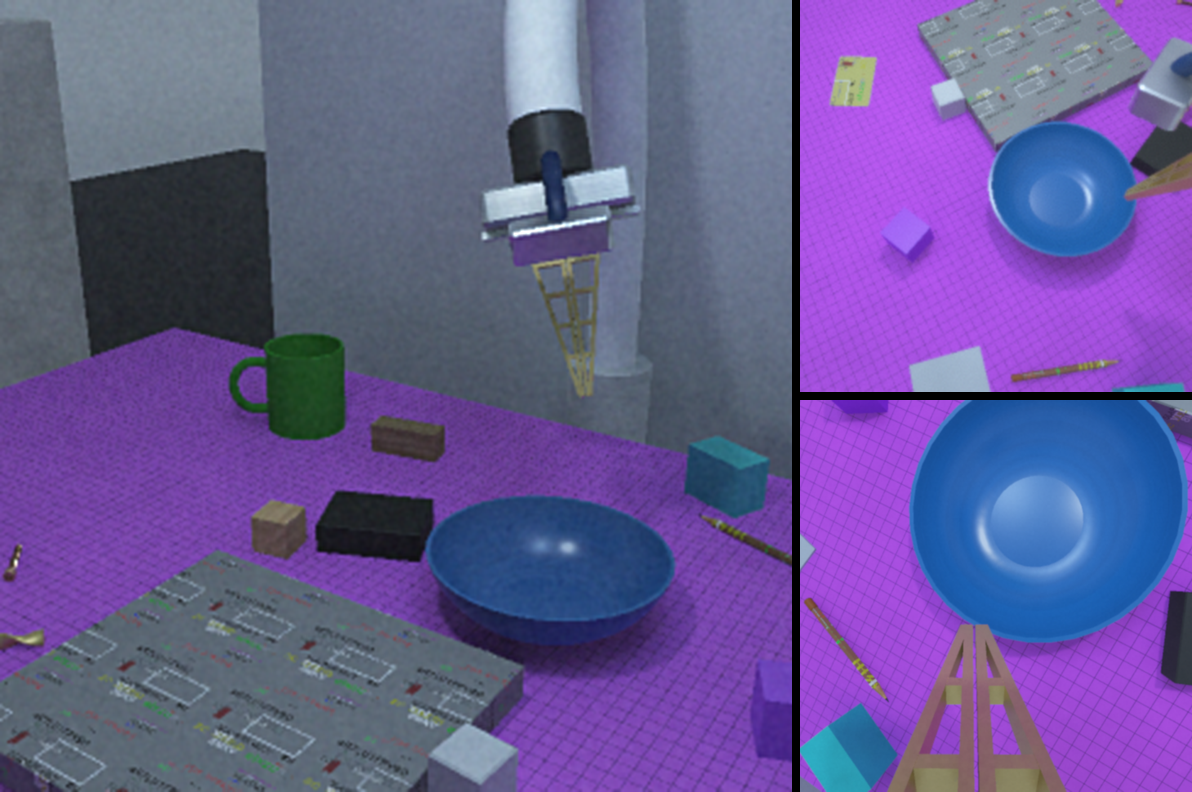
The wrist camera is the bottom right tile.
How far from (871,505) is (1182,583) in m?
0.253

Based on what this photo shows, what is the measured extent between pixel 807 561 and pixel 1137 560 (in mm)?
272

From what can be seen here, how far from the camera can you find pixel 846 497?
0.258m

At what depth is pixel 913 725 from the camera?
0.260 meters

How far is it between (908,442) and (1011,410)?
0.092 meters

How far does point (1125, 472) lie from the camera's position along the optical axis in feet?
0.698

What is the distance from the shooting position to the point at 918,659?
257 mm

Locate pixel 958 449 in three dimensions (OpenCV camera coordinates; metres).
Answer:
(-0.027, -0.105, 0.216)

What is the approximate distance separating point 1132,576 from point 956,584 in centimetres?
11.7

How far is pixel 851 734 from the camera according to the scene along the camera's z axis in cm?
23.4

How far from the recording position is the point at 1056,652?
242mm

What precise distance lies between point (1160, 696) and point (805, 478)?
0.347 metres

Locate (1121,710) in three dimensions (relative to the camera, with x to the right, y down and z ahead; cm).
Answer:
(9.5, 8.7, 23.9)

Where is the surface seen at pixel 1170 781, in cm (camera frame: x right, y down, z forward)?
(12.9, 13.7, 23.7)

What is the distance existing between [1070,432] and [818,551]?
0.759 feet

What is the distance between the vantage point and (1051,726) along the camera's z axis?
0.246 m

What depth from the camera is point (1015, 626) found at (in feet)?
0.687

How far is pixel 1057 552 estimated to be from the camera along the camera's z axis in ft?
0.771
